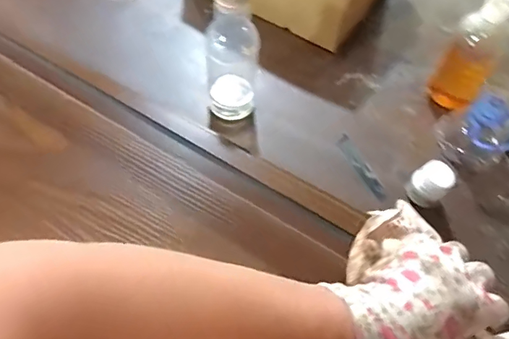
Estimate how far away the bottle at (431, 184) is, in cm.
53.6
